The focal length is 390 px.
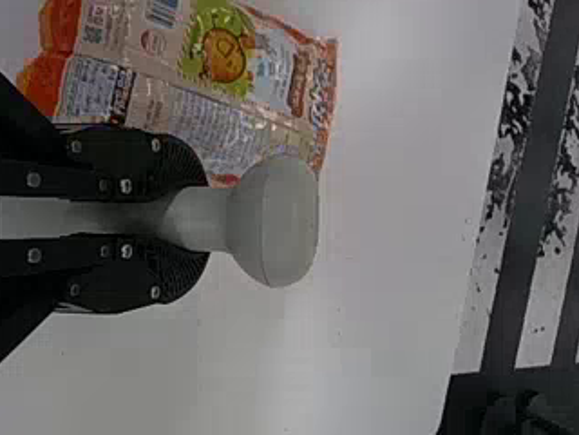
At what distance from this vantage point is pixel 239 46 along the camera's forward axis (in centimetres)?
28.9

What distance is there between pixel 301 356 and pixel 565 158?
89.81 inches

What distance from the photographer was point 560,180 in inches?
80.38

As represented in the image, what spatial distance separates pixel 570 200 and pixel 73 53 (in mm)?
2571

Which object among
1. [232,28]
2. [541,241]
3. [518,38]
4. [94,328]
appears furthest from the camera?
[541,241]

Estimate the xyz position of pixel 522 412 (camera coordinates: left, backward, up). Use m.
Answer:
(-1.302, -2.076, -1.093)

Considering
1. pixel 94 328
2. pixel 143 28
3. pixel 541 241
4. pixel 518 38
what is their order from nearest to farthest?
pixel 143 28
pixel 94 328
pixel 518 38
pixel 541 241

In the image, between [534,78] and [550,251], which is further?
[550,251]

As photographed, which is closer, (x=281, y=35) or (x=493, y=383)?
(x=281, y=35)

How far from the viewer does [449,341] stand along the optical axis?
53.9 centimetres

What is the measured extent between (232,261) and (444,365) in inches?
14.18

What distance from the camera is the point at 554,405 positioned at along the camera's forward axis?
7.495 feet

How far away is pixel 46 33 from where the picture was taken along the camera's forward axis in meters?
0.26

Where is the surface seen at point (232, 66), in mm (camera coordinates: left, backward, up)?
(40, -288, 109)

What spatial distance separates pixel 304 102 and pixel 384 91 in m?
0.15

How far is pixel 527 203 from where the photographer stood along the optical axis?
1909 millimetres

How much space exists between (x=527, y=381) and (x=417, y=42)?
232.2 centimetres

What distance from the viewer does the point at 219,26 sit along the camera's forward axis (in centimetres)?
28.1

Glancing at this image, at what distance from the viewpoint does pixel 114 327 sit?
13.04 inches

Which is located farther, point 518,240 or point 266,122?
point 518,240

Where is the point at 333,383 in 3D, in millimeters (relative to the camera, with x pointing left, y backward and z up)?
(-51, -445, -189)

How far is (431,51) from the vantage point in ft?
1.52

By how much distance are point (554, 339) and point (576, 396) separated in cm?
60.2
